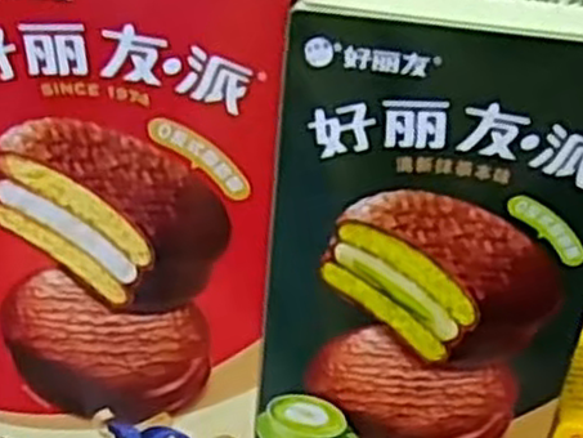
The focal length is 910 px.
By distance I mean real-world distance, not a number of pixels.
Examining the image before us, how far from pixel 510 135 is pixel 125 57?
0.401 feet

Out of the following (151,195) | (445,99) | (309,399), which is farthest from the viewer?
(309,399)

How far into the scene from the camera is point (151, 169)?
0.305 meters

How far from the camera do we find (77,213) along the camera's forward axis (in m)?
0.316

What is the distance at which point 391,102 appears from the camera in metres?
0.284

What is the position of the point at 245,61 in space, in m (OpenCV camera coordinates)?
(-0.015, -0.049, 0.286)

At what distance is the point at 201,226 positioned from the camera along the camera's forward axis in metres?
0.314

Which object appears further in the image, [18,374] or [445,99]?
[18,374]

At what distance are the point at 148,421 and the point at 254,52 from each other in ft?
0.524

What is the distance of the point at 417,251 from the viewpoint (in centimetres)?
30.7

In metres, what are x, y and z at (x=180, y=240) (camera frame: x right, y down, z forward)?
(-0.039, 0.008, 0.317)

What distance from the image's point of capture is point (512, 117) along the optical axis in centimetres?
28.0

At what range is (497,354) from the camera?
0.324 m

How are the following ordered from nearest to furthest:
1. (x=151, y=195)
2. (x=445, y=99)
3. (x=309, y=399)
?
(x=445, y=99) < (x=151, y=195) < (x=309, y=399)

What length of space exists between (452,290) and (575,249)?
0.043m

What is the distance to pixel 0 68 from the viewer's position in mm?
293

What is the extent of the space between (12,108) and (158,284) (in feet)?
0.261

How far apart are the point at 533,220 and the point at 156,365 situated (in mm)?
150

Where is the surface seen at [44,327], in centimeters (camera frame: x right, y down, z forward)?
(-9.4, 4.1, 34.1)

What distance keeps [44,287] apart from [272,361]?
0.089 metres

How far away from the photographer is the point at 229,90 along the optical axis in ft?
0.951

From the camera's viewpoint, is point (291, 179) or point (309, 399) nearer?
point (291, 179)

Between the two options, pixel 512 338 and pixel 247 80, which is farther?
pixel 512 338
